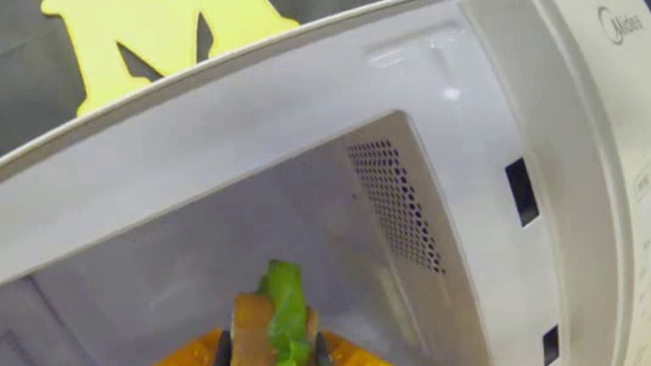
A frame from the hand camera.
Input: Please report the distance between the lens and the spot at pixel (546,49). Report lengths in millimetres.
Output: 94
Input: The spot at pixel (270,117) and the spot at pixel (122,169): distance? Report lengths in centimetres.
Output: 4.0
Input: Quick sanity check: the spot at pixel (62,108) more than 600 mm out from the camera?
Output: No.
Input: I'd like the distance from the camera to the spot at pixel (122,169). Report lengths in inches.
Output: 3.4
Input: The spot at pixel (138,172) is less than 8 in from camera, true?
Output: Yes.
